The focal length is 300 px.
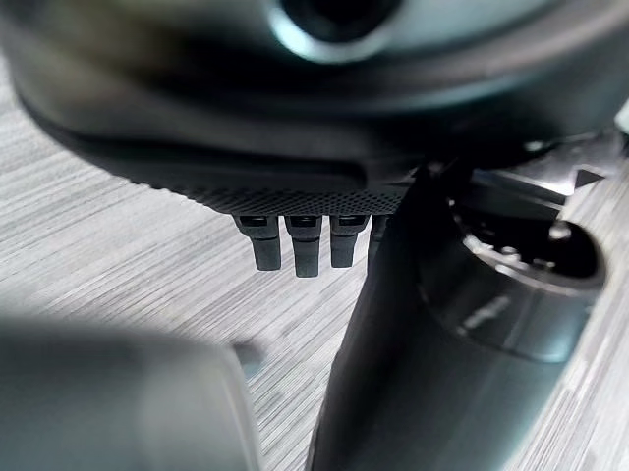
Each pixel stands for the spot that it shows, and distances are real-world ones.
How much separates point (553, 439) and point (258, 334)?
0.778 metres

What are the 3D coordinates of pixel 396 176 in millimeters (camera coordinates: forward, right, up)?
(64, 15, 15)

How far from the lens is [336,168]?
6.2 centimetres

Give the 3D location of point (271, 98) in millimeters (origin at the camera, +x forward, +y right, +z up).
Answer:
(49, -9, 24)

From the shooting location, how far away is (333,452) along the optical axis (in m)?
0.070

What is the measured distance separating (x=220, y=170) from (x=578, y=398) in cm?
109.8

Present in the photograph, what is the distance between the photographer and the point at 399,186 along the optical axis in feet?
0.230

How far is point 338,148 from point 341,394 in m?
0.055

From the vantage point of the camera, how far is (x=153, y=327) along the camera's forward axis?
484 millimetres

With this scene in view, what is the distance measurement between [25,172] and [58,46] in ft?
2.097

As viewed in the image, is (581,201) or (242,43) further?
(581,201)

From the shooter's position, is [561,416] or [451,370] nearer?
[451,370]

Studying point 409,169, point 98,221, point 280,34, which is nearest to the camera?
point 280,34

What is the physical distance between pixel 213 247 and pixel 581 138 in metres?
0.568

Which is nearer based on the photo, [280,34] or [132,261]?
[280,34]

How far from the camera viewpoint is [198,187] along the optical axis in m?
0.073

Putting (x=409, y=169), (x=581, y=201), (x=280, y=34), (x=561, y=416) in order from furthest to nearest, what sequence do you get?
1. (x=581, y=201)
2. (x=561, y=416)
3. (x=409, y=169)
4. (x=280, y=34)

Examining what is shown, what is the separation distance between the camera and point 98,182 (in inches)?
20.47

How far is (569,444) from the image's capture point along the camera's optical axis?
743mm

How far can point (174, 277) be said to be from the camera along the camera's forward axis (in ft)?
1.696

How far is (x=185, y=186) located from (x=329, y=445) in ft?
0.234

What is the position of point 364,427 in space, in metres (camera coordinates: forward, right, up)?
(0.063, 0.008, -0.038)

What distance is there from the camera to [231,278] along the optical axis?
55.4 cm
